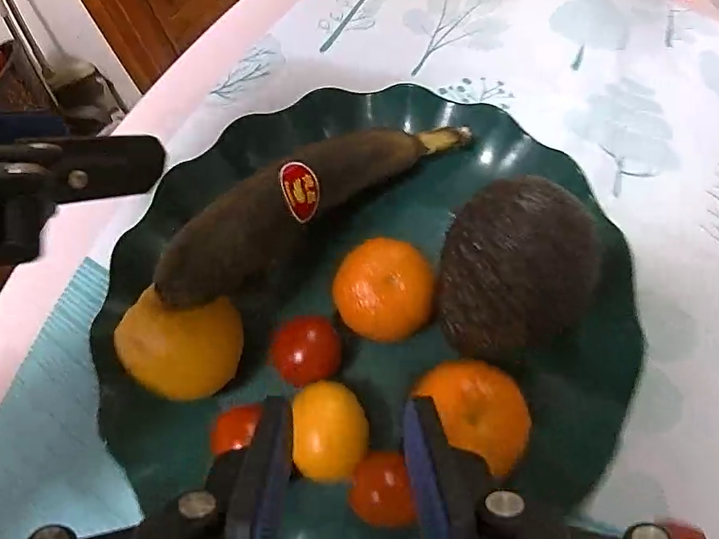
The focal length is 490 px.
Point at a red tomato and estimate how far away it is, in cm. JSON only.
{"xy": [307, 345], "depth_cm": 18.7}
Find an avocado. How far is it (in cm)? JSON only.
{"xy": [521, 247], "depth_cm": 15.8}
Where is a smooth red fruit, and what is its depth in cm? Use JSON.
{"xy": [235, 424], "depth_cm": 17.5}
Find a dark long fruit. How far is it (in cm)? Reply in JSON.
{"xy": [258, 221], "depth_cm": 18.6}
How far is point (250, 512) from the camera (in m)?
0.079
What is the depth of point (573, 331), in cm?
18.7
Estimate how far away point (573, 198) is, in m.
0.164
